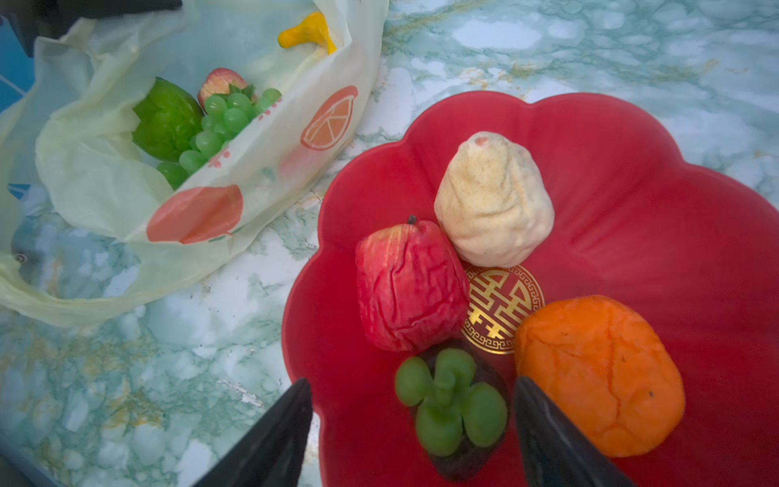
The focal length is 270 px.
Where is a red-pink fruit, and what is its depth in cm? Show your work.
Pixel: (412, 281)
Opposite edges: (359, 306), (461, 266)
Size in pixels = √((461 - 359)² + (306 - 266)²) = 110 px
Actual size ≈ 6.1 cm
Depth = focal length × actual size / size in pixels = 270 × 6.1 / 110 = 15.0 cm
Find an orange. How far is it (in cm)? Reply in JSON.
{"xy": [590, 352], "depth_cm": 12.3}
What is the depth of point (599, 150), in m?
0.173
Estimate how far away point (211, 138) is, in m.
0.239
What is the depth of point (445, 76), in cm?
27.3
